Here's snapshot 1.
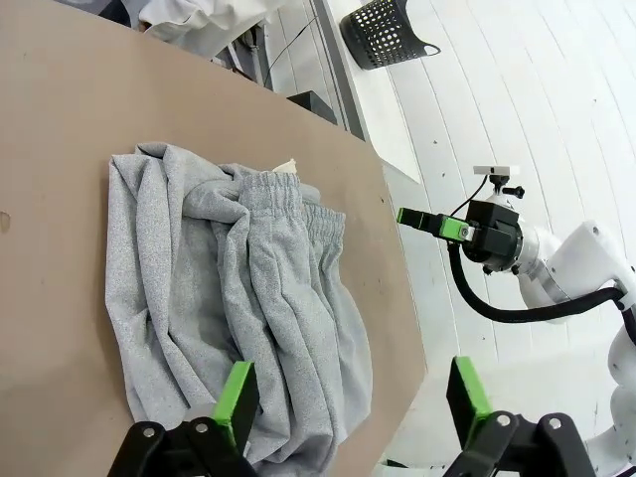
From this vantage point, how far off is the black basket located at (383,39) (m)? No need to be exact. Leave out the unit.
0.9
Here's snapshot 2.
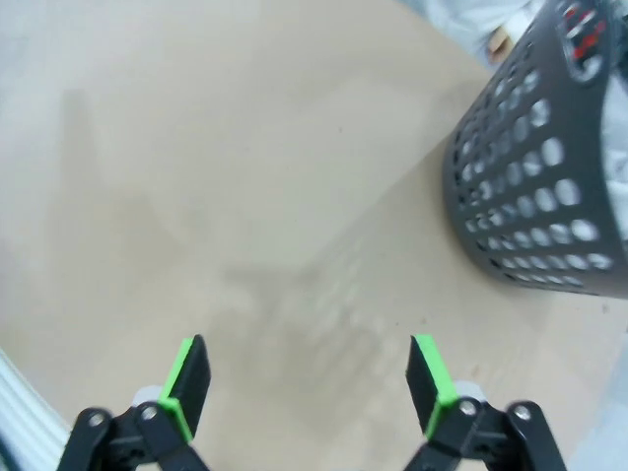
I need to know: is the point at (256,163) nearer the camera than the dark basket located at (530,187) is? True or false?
false
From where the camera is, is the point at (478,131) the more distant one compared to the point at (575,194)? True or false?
true
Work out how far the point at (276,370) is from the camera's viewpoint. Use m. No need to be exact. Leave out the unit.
0.3
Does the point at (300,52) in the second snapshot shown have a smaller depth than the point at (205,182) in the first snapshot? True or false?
false
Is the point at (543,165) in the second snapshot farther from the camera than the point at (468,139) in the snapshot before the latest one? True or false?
false
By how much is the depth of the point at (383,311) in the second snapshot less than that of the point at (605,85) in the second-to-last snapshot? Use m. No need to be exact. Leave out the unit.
0.9
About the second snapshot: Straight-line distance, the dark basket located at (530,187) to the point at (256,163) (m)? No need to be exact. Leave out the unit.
0.2
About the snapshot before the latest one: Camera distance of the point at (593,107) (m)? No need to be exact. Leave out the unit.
1.3
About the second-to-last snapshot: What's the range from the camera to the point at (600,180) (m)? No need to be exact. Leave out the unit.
1.3
